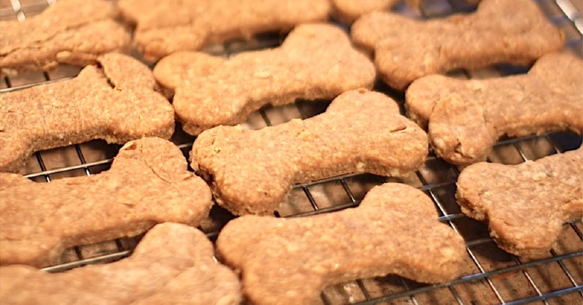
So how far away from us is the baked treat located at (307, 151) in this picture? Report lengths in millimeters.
343 millimeters
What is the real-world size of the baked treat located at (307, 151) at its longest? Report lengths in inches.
3.1 inches
